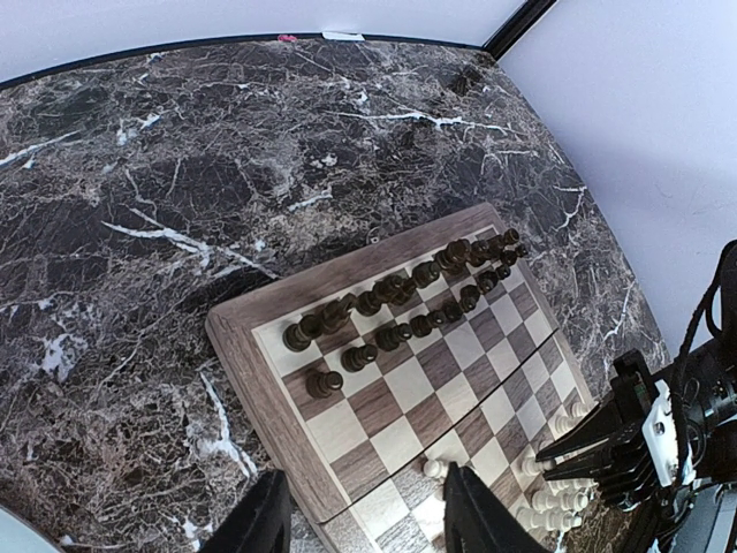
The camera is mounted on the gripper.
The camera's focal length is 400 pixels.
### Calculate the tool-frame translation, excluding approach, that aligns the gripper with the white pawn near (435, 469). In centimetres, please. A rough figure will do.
right by 5, down by 13

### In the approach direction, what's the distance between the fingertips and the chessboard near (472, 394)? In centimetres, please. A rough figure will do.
16

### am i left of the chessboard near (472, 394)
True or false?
True

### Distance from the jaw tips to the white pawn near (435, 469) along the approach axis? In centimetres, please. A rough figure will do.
11

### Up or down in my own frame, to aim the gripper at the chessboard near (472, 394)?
down

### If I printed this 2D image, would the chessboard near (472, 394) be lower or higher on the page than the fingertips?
Higher

